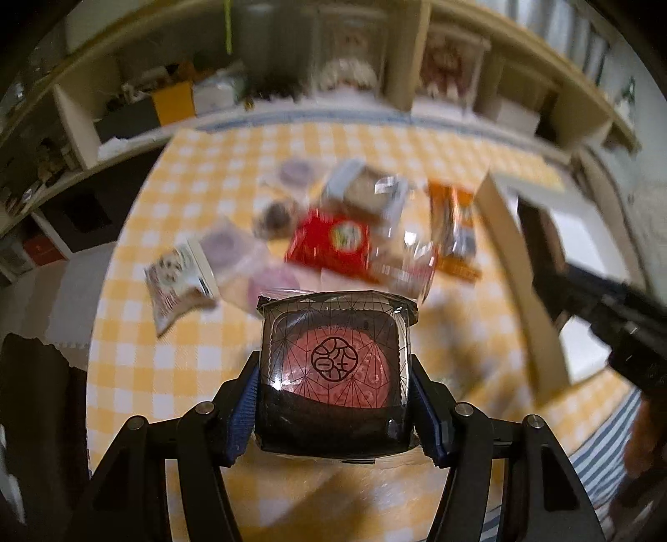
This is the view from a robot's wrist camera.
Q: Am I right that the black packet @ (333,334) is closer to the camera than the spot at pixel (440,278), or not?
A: Yes
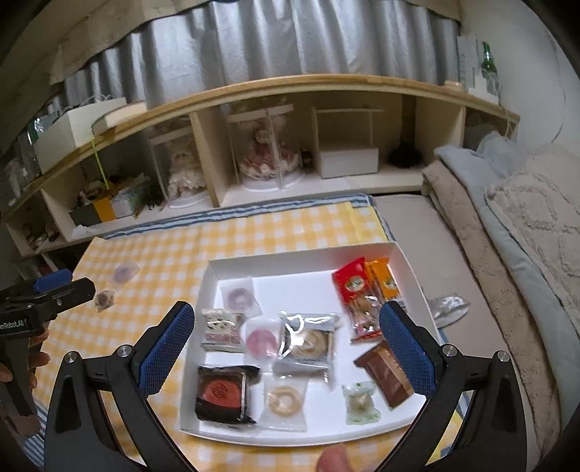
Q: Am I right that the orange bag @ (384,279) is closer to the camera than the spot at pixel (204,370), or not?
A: No
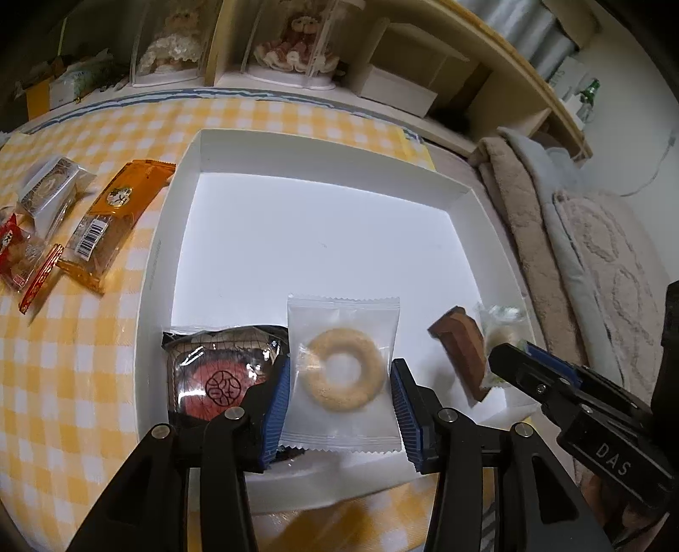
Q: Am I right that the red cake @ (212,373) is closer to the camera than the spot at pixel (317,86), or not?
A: Yes
